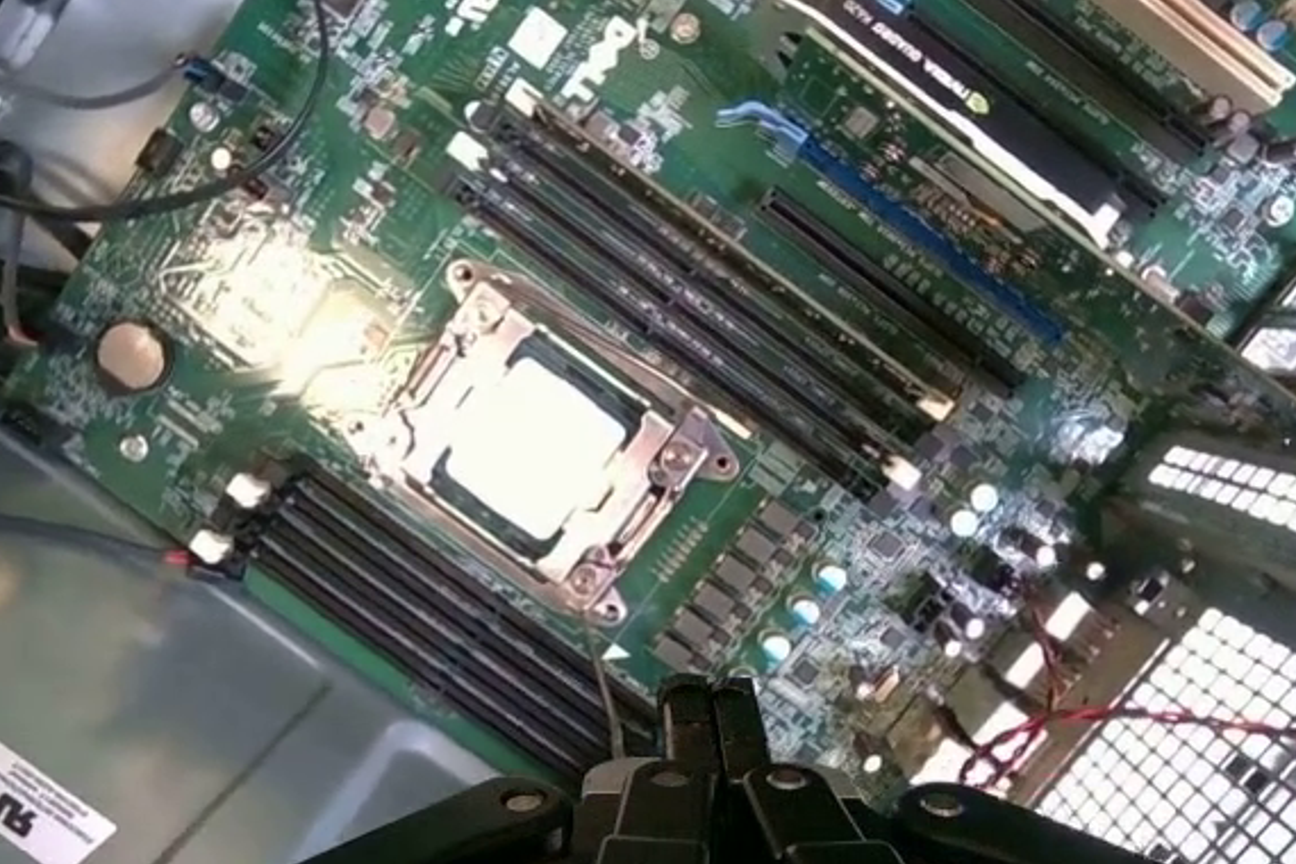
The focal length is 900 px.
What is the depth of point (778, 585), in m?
0.272
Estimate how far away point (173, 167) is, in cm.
26.4
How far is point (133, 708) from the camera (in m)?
0.211
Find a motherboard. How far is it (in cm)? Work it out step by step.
Position in the image: (721, 280)
Endpoints: (48, 338), (1224, 338)
Apparent size = 1224 - 48 = 1176 px
True size ≈ 30.7 cm
Distance = focal length * true size / apparent size = 900 * 30.7 / 1176 = 23.5 cm
